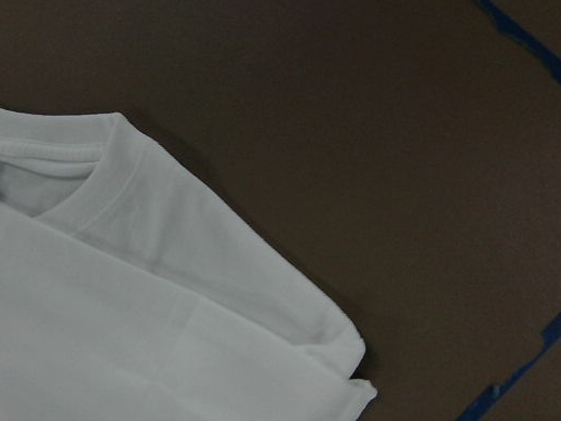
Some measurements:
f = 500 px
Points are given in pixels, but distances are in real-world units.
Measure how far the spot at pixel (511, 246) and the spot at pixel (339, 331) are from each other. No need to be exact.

113 mm.

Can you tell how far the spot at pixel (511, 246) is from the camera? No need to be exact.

298 mm.

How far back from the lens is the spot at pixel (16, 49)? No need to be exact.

298 mm.

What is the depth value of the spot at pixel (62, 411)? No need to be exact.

326 mm.

